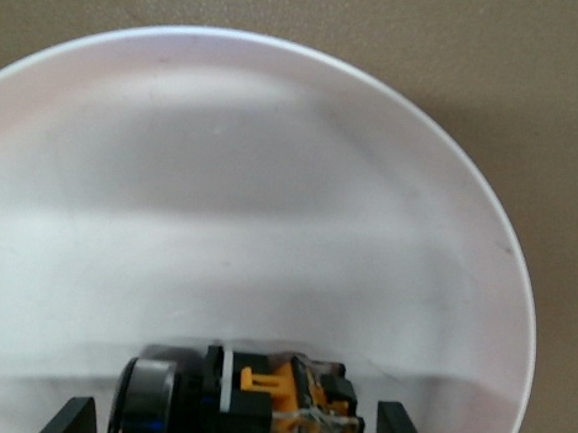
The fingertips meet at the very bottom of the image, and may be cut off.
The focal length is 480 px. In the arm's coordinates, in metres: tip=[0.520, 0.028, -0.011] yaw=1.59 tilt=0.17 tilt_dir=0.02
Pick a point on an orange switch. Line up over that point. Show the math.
Orange switch: pixel (246, 428)
Where the gripper would land: (240, 412)
Offset right in the image ≈ 0.003 m
Offset up in the image ≈ 0.022 m, ignoring height (the point only appears below the landing spot because of the viewpoint)
Image right, in the arm's axes = (cos(yaw), sin(yaw)) = (cos(1.59), sin(1.59)) = (-0.019, 1.000)
Image up, in the arm's axes = (-sin(yaw), cos(yaw)) = (-1.000, -0.019)
Move = offset right × image right + offset up × image up = 0.003 × (-0.019, 1.000) + 0.022 × (-1.000, -0.019) = (-0.022, 0.003) m
Target = tip + move = (0.520, 0.028) + (-0.022, 0.003) = (0.498, 0.031) m
Length of the move = √((-0.022)² + 0.003²) = 0.022 m
Lined up to begin with (within 0.02 m)? 0.022 ≥ 0.02, so no
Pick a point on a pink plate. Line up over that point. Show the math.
Pink plate: pixel (196, 188)
Where the gripper would land: (240, 412)
Offset right in the image ≈ -0.009 m
Offset up in the image ≈ 0.080 m
Image right, in the arm's axes = (cos(yaw), sin(yaw)) = (cos(1.59), sin(1.59)) = (-0.019, 1.000)
Image up, in the arm's axes = (-sin(yaw), cos(yaw)) = (-1.000, -0.019)
Move = offset right × image right + offset up × image up = -0.009 × (-0.019, 1.000) + 0.080 × (-1.000, -0.019) = (-0.080, -0.011) m
Target = tip + move = (0.520, 0.028) + (-0.080, -0.011) = (0.440, 0.017) m
Length of the move = √((-0.080)² + (-0.011)²) = 0.081 m
Lined up to begin with (within 0.02 m)? 0.081 ≥ 0.02, so no
